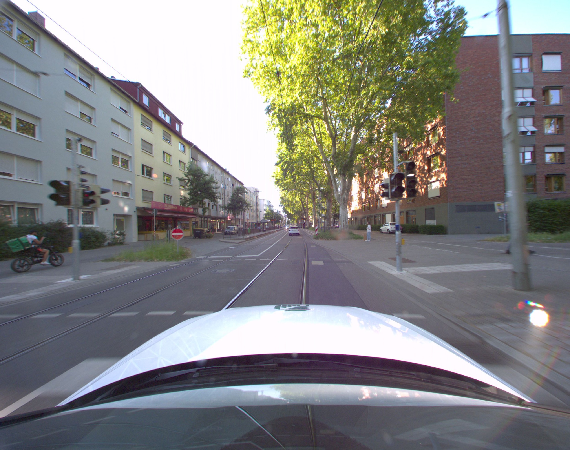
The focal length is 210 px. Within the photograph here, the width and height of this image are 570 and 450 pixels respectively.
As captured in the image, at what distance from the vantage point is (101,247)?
657 inches

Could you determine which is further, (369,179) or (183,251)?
(369,179)

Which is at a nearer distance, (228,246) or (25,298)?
(25,298)

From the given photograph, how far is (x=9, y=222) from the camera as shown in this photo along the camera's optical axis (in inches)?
445

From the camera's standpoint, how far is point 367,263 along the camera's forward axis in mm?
8579

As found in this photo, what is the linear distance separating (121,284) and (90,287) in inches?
29.6

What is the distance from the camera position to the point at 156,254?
11.2 meters

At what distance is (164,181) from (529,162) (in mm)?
42587

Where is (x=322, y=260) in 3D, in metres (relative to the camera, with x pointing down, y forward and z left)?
(1.58, 9.39, -1.47)

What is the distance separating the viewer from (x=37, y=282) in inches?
259

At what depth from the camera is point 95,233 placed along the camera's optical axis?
16219mm

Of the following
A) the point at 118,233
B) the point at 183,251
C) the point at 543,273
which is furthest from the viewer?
the point at 118,233

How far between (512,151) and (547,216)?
1547 cm

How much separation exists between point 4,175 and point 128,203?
8.86 m

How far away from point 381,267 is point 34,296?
9.79m

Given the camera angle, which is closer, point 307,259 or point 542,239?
point 307,259

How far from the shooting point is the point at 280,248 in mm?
14816

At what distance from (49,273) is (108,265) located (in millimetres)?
1789

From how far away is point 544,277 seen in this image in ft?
17.5

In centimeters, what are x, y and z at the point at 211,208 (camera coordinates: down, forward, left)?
(-297, 4335, 1572)

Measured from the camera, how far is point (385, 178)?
724 centimetres

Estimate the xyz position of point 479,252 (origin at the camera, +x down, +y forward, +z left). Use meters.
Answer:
(1.29, 9.76, -8.70)

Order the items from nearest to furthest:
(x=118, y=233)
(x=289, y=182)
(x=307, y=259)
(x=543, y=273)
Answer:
(x=543, y=273) < (x=307, y=259) < (x=118, y=233) < (x=289, y=182)
